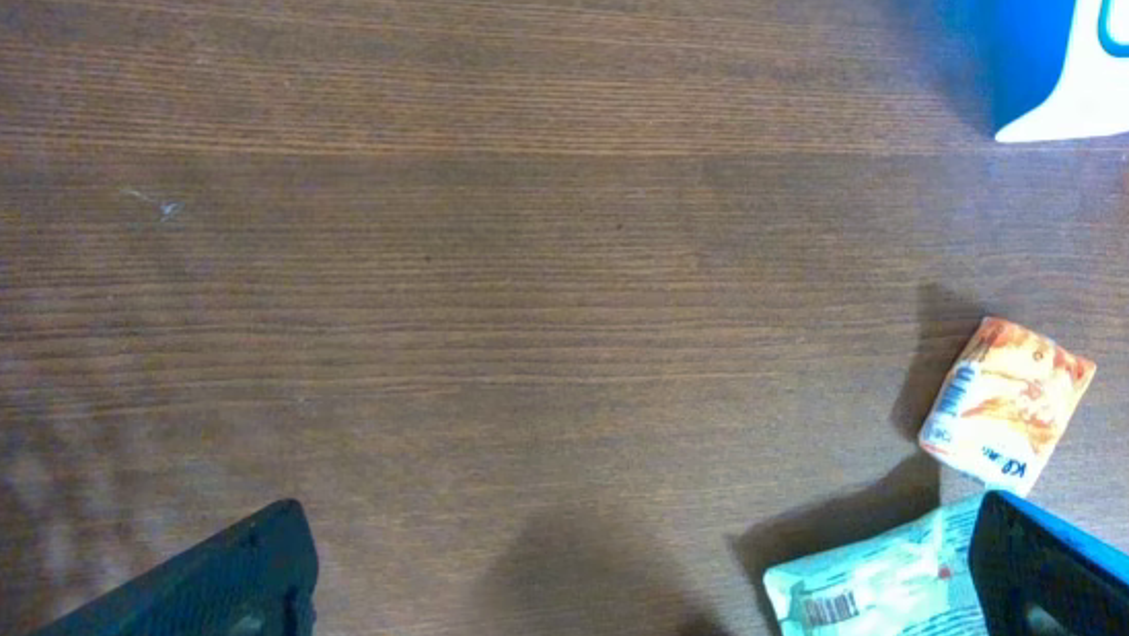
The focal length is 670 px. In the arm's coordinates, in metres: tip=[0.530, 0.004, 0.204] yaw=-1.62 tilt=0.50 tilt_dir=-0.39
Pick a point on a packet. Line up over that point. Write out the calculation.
Packet: at (1018, 381)
Going straight down, the gripper lands at: (562, 376)
Error right in the picture ≈ 0.217 m
Error up in the picture ≈ -0.001 m
Picture right, in the arm's axes = (cos(yaw), sin(yaw)) = (cos(-1.62), sin(-1.62)) = (-0.049, -0.999)
Picture up, in the arm's axes = (-sin(yaw), cos(yaw)) = (0.999, -0.049)
Move = error right × picture right + error up × picture up = 0.217 × (-0.049, -0.999) + (-0.001) × (0.999, -0.049) = (-0.012, -0.217) m
Target = tip + move = (0.530, 0.004) + (-0.012, -0.217) = (0.518, -0.213) m
Distance to move = √((-0.012)² + (-0.217)²) = 0.217 m
Lined up before the move (within 0.02 m)? 0.217 ≥ 0.02, so no
